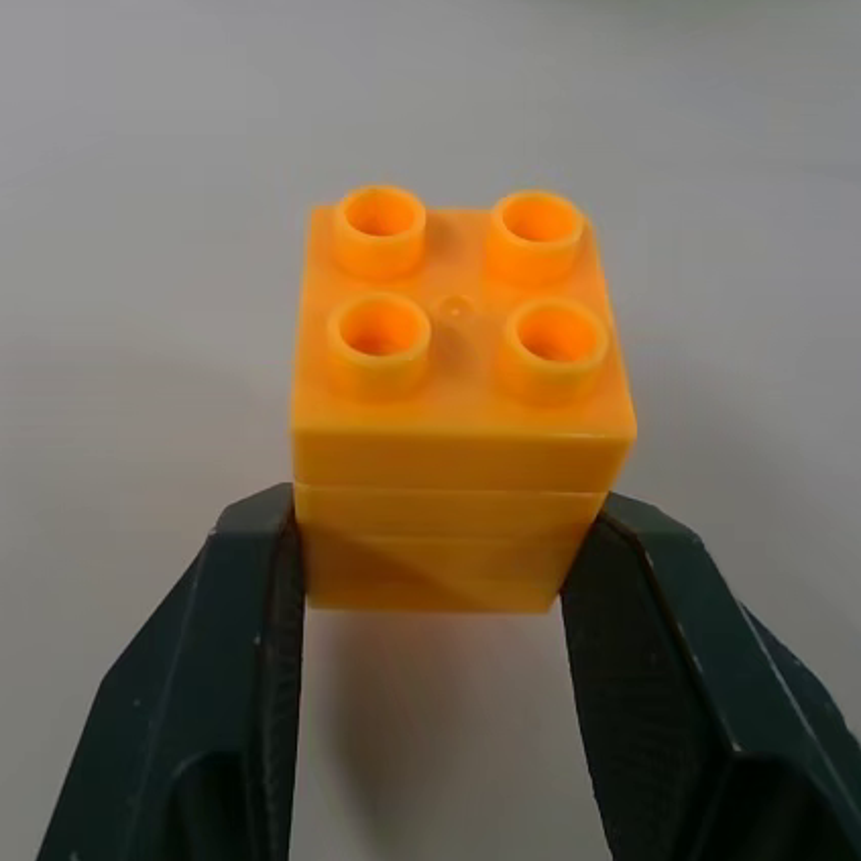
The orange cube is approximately 1.3 inches in width.
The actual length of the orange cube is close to 1.9 inches.
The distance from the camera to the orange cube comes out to 3.0 inches.
